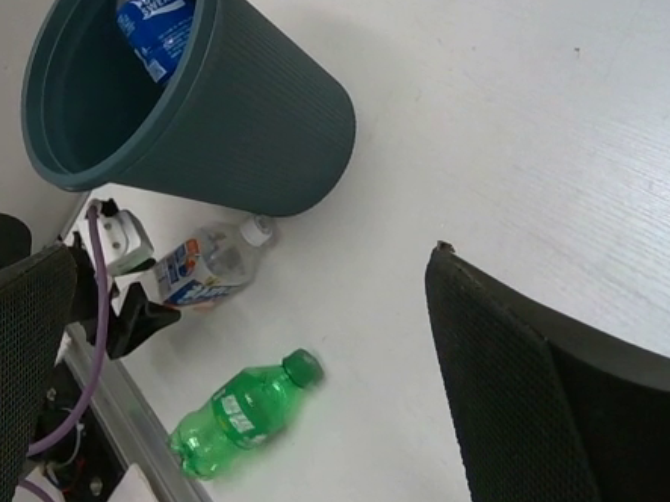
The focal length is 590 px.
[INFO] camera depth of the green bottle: 526mm
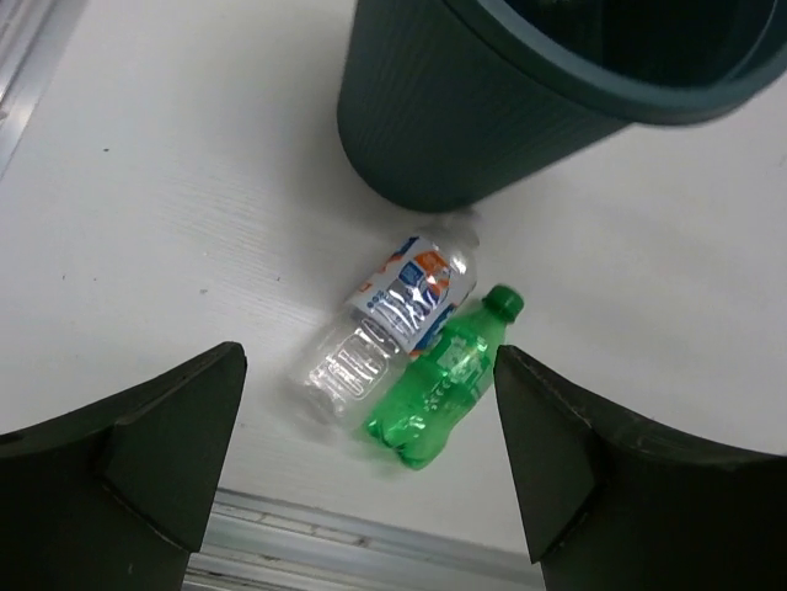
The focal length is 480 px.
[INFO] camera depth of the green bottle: 346mm
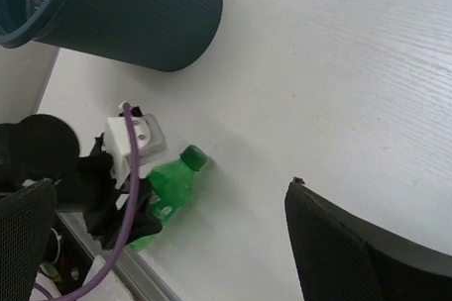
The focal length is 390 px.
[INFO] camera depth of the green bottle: 485mm
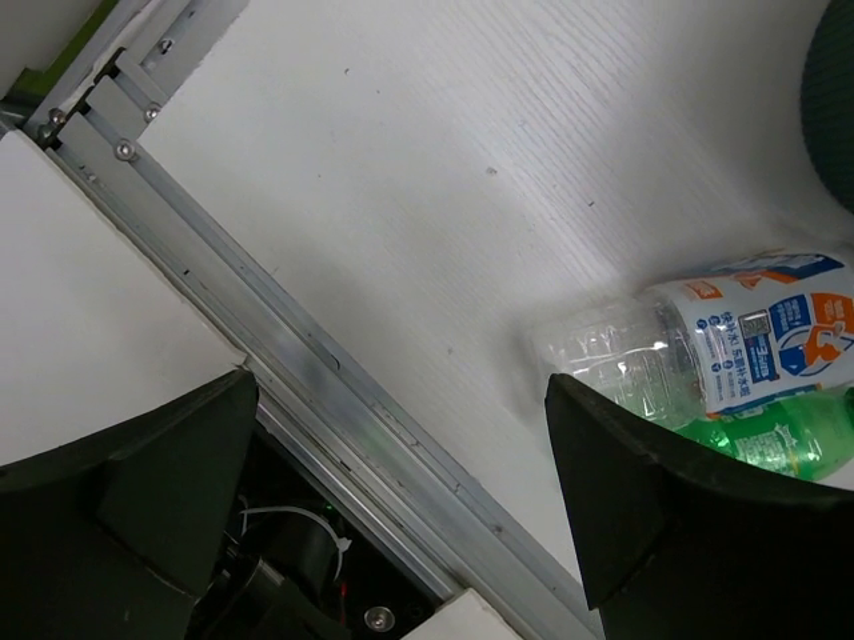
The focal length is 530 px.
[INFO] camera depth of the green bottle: 247mm
